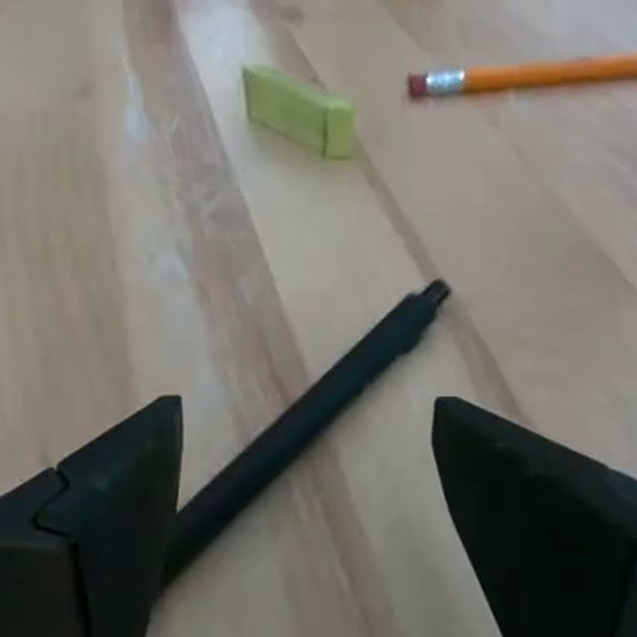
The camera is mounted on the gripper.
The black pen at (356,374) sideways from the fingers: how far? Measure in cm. Seen from the wrist camera, the black pen at (356,374) is offset from the fingertips by 1.5 centimeters to the right.
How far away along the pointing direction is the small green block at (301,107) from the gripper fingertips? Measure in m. Measured along the approach axis, the fingertips are short of the small green block at (301,107) by 0.116 meters.
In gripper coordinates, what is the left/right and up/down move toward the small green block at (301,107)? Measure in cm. In the tool frame, pointing the fingers straight at the small green block at (301,107) calls for a shift of 0.6 centimeters to the right and 5.6 centimeters up.
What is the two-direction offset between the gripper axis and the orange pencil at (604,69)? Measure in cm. Aligning the claw with the orange pencil at (604,69) in the end effector's frame takes 11.9 centimeters to the right and 6.9 centimeters up.
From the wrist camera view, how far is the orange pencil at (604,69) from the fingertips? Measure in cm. From the fingertips, the distance to the orange pencil at (604,69) comes to 19.2 centimeters.
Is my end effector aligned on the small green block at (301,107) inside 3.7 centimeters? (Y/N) N
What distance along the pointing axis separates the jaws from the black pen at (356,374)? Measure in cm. The along-axis distance from the fingertips to the black pen at (356,374) works out to 3.3 centimeters.
